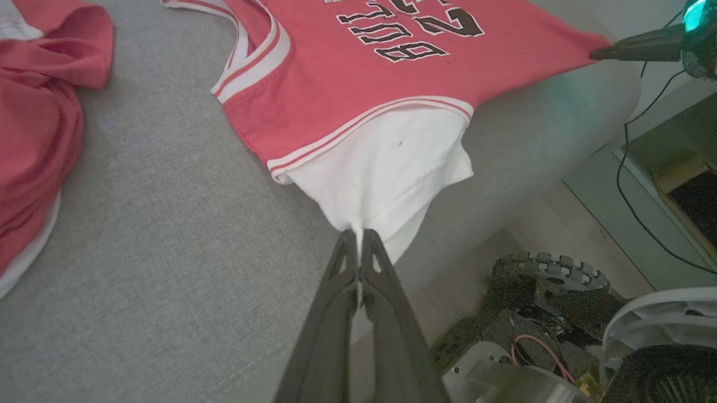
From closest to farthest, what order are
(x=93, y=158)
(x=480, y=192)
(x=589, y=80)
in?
(x=93, y=158) → (x=480, y=192) → (x=589, y=80)

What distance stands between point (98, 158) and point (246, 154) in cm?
9.1

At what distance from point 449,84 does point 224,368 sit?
26.7 cm

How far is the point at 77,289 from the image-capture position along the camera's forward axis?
0.15 meters

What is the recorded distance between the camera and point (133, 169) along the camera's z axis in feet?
0.57

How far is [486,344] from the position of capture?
1.404 ft

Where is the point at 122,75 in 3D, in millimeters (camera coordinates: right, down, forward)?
(-172, -102, 191)

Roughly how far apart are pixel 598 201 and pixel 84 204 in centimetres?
106.9

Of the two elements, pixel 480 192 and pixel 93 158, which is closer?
pixel 93 158

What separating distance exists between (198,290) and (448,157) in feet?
0.57

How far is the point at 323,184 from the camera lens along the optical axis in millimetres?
154

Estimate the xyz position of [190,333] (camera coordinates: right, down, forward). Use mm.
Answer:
(-102, 73, 164)

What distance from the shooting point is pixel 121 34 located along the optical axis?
202 mm

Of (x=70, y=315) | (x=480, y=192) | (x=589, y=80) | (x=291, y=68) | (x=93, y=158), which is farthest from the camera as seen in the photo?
(x=589, y=80)

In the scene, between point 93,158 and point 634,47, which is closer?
point 93,158

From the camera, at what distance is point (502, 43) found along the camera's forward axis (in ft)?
0.94

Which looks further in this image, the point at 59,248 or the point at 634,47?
the point at 634,47

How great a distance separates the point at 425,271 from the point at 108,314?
218 millimetres

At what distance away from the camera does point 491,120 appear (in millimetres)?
291

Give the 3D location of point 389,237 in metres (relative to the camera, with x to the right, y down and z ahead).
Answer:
(0.013, 0.010, 0.119)

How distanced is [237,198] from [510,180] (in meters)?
0.27

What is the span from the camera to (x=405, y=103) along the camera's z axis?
7.00 inches

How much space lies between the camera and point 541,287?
47.0 cm
